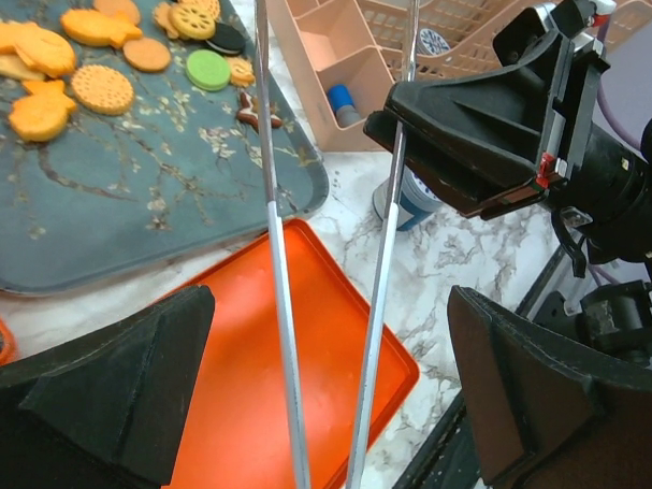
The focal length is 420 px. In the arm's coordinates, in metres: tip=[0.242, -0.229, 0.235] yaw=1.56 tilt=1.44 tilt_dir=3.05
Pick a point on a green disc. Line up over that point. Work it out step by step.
Green disc: at (208, 71)
Going straight down, the gripper lands at: (189, 401)
Gap right in the picture ≈ -0.045 m (as if seen from straight overhead; perspective puts the point's pixel right of the landing spot)
Gap up in the picture ≈ 0.312 m
Picture right, in the arm's axes = (cos(yaw), sin(yaw)) = (cos(1.56), sin(1.56)) = (0.011, 1.000)
Picture up, in the arm's axes = (-sin(yaw), cos(yaw)) = (-1.000, 0.011)
Move = gap right * picture right + gap up * picture up = -0.045 * (0.011, 1.000) + 0.312 * (-1.000, 0.011) = (-0.312, -0.042) m
New position = tip + move = (0.242, -0.229) + (-0.312, -0.042) = (-0.070, -0.271) m
Distance to move = sqrt((-0.312)^2 + (-0.042)^2) = 0.315 m
Already lined up (within 0.02 m)? 0.315 >= 0.02, so no
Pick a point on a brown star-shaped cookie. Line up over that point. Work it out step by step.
Brown star-shaped cookie: at (247, 115)
Going straight down, the gripper lands at: (189, 401)
Gap right in the picture ≈ 0.001 m
Gap up in the picture ≈ 0.277 m
Picture right, in the arm's axes = (cos(yaw), sin(yaw)) = (cos(1.56), sin(1.56)) = (0.011, 1.000)
Picture up, in the arm's axes = (-sin(yaw), cos(yaw)) = (-1.000, 0.011)
Move = gap right * picture right + gap up * picture up = 0.001 * (0.011, 1.000) + 0.277 * (-1.000, 0.011) = (-0.277, 0.004) m
New position = tip + move = (0.242, -0.229) + (-0.277, 0.004) = (-0.035, -0.225) m
Distance to move = sqrt((-0.277)^2 + 0.004^2) = 0.277 m
Already lined up (within 0.02 m)? 0.277 >= 0.02, so no
